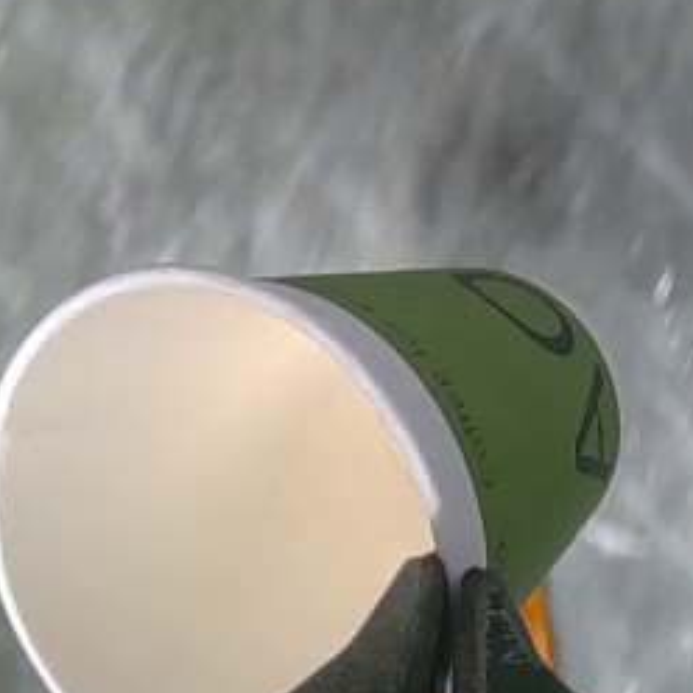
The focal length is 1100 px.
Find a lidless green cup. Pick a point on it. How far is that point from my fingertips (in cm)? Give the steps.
Where the fingertips would meet: pixel (461, 590), depth ≈ 14.9 cm
Lidless green cup: pixel (219, 459), depth ≈ 19.4 cm
Forward = object depth − fingertip depth = 19.4 − 14.9 = 4.5 cm
Right of the fingertips ≈ -4.5 cm
Down from the fingertips ≈ -1.8 cm
Straight-line distance = √(forward² + right² + down²) = √(4.5² + (-4.5)² + (-1.8)²) = 6.6 cm
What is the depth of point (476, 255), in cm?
35.4
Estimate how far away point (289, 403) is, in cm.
20.2
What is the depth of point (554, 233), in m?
0.350
